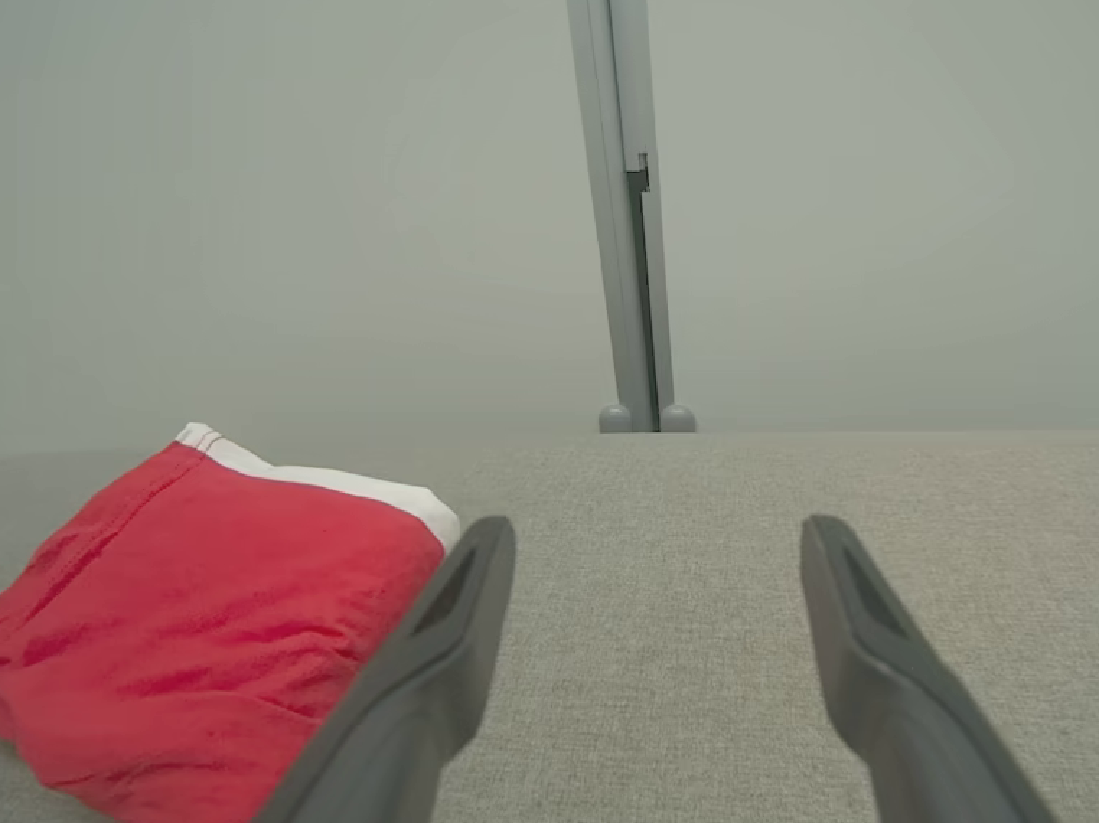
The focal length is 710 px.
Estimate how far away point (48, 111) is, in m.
0.724
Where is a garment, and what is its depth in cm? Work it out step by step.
Location: (179, 634)
Opposite edges: (54, 787), (292, 469)
Span in pixels = √((292 − 54)² + (787 − 469)²) = 397 px
Physical span ≈ 15.1 cm
Distance from the camera = focal length × physical span / span in pixels = 710 × 15.1 / 397 = 27.0 cm
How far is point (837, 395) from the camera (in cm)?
75.7
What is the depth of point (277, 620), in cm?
26.7
